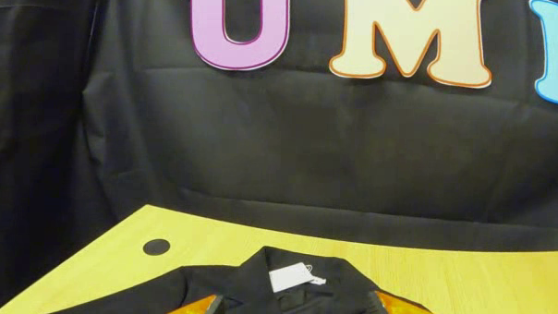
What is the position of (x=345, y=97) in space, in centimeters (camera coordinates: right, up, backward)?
(14.5, 15.3, -65.4)

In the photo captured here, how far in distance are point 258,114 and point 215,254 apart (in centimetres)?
38.8

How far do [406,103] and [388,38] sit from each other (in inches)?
6.60

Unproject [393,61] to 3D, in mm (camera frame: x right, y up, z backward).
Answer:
(240, 239, -595)

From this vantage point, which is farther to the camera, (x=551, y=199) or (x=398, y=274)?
(x=551, y=199)

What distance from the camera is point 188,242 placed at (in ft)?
1.76

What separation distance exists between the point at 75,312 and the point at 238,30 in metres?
0.73

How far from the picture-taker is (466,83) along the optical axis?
554 millimetres

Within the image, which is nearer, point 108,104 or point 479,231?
point 479,231

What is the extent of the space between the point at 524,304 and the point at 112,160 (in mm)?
1055

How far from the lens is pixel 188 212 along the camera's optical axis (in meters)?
0.88

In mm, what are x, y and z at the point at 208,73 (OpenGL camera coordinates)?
(-177, 244, -734)

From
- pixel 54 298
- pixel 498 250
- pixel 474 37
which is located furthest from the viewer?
pixel 498 250

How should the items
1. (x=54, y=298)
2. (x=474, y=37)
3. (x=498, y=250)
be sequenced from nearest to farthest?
(x=54, y=298), (x=474, y=37), (x=498, y=250)

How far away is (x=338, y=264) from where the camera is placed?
1.498 ft

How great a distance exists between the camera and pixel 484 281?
391 mm

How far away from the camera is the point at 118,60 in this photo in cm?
75.0

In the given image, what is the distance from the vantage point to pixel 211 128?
775 mm

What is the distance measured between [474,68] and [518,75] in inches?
4.53

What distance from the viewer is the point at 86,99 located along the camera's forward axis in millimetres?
751

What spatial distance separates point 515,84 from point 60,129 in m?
1.19

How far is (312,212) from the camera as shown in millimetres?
759
